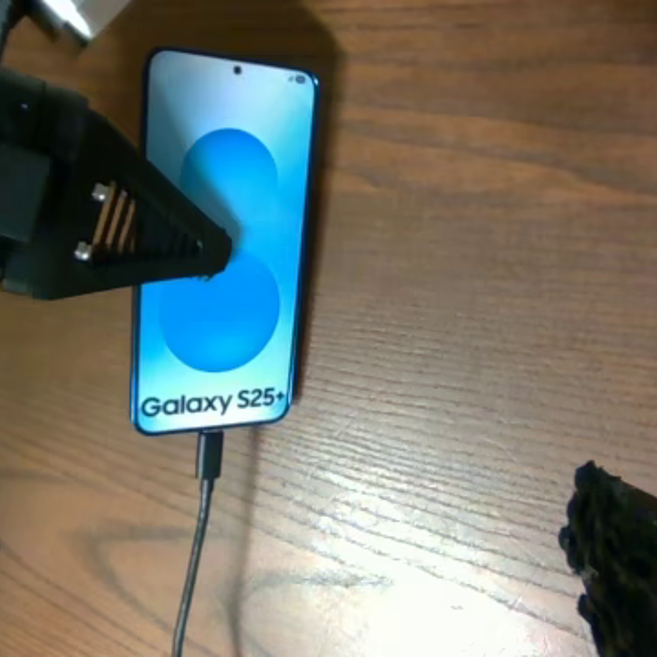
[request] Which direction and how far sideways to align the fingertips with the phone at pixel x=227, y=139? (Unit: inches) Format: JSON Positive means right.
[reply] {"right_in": -0.4}
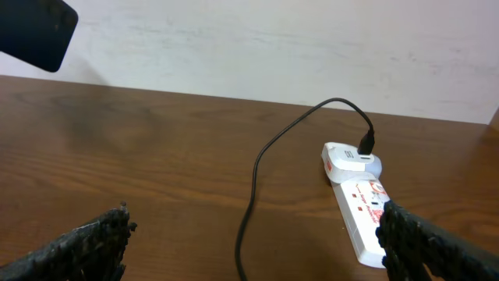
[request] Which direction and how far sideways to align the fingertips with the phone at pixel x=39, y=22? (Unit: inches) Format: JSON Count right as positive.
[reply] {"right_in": -8.0}
